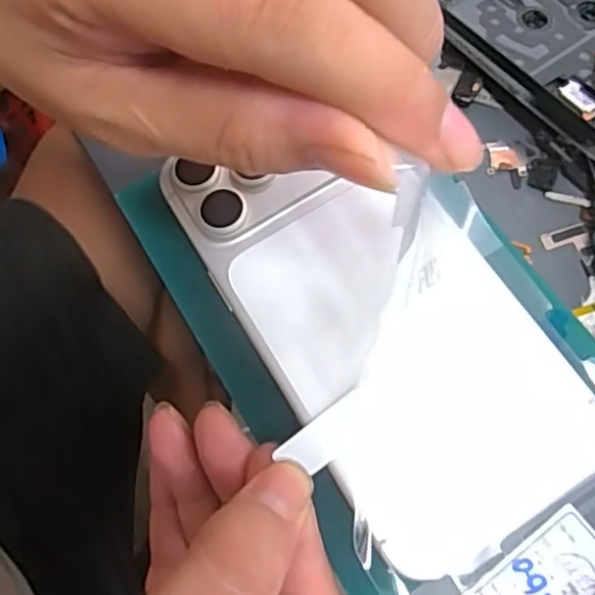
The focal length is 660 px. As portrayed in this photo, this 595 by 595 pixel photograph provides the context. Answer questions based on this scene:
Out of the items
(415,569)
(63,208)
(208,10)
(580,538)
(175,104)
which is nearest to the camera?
(208,10)

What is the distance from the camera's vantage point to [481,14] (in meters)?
0.265

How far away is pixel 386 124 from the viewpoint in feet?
0.421

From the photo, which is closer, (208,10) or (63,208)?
(208,10)

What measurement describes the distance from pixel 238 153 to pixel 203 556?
99mm

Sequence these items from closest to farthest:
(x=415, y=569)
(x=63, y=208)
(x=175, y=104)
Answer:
(x=175, y=104) → (x=415, y=569) → (x=63, y=208)

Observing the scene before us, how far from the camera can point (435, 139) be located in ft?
0.438

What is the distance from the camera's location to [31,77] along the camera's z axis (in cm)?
15.2

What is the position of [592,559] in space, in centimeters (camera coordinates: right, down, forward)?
(9.0, 7.9, 20.6)

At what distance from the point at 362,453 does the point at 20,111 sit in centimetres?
83.4

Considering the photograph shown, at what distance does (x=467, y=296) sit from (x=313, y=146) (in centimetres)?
9.6

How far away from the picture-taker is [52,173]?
528 millimetres

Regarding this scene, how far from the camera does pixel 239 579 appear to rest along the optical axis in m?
0.164

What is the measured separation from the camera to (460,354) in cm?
20.2

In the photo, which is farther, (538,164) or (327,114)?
(538,164)

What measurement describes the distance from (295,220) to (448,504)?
101 mm

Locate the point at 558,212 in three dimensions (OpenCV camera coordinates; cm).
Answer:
(9.7, -3.2, 24.4)

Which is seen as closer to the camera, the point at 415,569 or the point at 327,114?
the point at 327,114

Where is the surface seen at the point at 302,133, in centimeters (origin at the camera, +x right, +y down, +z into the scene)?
(0.1, -3.3, 12.9)

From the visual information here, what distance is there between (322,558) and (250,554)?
3.3 centimetres

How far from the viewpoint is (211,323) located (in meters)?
0.224

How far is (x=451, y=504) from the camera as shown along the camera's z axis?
190 millimetres

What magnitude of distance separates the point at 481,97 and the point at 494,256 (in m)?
0.083
